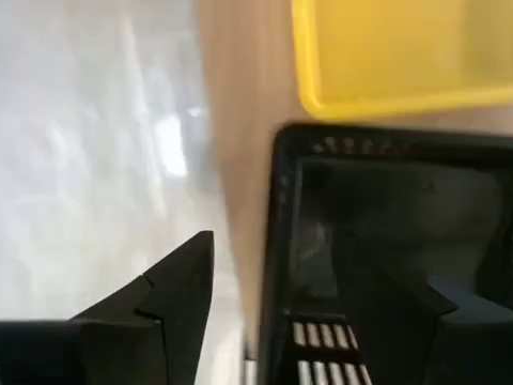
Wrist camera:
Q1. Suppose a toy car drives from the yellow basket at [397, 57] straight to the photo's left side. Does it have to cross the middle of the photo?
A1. yes

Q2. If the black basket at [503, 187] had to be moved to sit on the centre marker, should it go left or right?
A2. left

